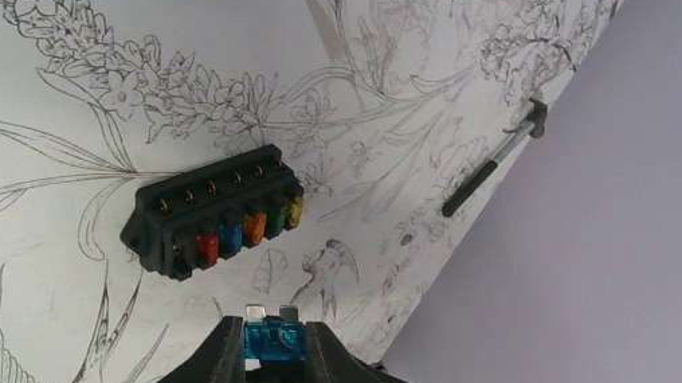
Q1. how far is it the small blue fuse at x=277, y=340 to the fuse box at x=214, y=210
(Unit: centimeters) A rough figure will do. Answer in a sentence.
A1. The Euclidean distance from the small blue fuse to the fuse box measures 14 cm.

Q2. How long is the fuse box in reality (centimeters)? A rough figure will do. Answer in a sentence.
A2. Measured end to end, the fuse box is approximately 10 cm.

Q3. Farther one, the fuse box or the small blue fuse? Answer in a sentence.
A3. For the fuse box versus the small blue fuse, the deeper object is the fuse box.

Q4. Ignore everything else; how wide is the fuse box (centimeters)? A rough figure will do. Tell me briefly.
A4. The fuse box is approximately 5 cm in width.

